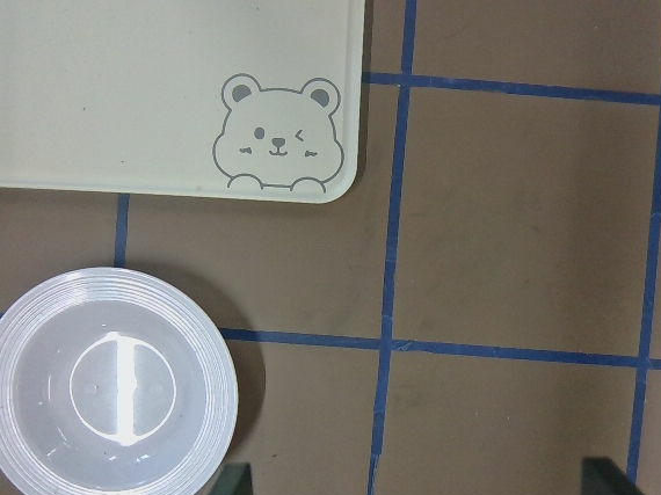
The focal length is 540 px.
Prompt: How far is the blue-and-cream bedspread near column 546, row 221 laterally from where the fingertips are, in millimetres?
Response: can't see any blue-and-cream bedspread

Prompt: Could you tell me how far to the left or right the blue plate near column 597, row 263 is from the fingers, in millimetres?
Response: blue plate not found

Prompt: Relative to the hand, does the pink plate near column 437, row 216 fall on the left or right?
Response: not visible

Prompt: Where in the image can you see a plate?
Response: column 114, row 394

